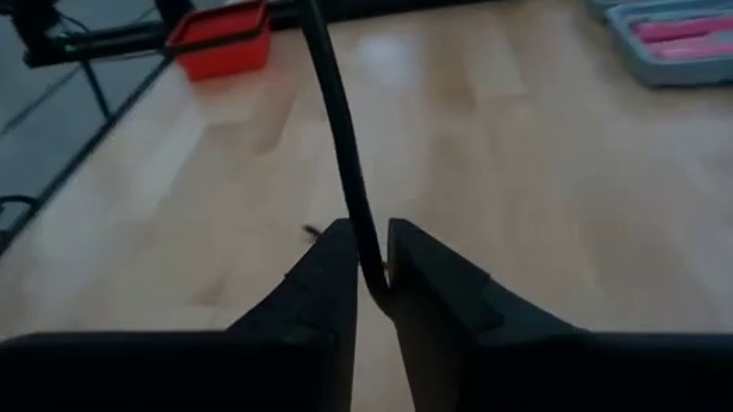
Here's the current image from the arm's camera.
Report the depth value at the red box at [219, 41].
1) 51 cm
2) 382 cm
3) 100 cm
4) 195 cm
1
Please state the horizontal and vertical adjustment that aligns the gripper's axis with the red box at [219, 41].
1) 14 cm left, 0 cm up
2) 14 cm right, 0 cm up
1
